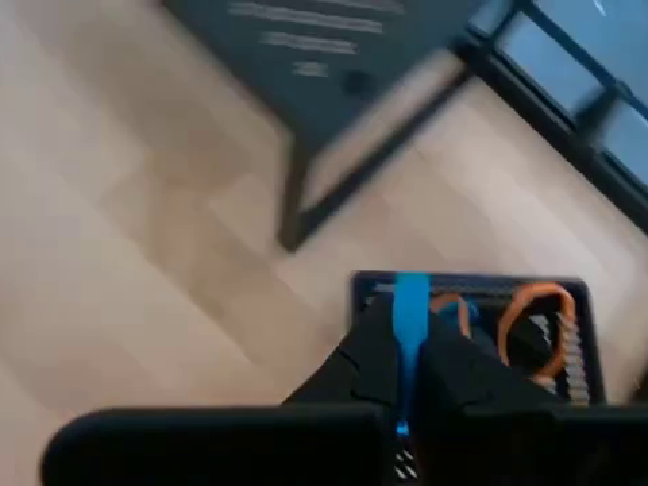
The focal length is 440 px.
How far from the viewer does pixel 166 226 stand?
0.287 m

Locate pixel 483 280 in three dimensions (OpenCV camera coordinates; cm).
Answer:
(9.6, 2.2, 25.5)

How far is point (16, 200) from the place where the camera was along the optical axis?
277mm

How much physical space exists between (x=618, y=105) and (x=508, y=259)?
174mm

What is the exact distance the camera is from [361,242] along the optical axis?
30.6cm

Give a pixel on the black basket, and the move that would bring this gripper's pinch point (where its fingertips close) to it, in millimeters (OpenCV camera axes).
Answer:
(474, 324), offset (73, 32, 155)

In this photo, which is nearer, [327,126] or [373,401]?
[373,401]

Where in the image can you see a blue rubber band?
(409, 321)

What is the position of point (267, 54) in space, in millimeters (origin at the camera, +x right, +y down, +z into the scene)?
(-19, -66, 155)

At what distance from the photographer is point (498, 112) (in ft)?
1.177

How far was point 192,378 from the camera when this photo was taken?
0.265m

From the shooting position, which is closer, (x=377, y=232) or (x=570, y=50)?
(x=377, y=232)

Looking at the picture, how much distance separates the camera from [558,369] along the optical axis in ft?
0.884

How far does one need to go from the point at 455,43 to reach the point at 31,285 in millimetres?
354

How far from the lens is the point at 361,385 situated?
6.3cm

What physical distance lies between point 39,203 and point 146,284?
0.266 ft

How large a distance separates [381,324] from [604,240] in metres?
0.339

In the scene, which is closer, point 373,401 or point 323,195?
point 373,401

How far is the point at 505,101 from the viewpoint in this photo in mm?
363
